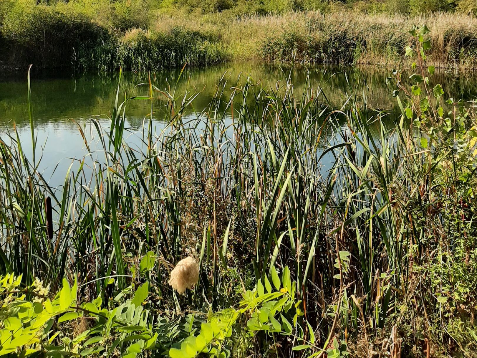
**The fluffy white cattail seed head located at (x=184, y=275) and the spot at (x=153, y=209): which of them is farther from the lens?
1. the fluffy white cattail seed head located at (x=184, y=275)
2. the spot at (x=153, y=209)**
2

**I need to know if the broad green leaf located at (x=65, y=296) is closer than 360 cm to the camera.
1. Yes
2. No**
1

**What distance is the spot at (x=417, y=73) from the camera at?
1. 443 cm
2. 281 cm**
2

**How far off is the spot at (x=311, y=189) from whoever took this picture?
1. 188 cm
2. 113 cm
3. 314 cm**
3

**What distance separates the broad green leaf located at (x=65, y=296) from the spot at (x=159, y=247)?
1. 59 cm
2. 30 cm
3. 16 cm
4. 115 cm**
4

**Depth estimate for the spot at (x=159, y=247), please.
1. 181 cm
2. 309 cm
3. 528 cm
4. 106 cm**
2

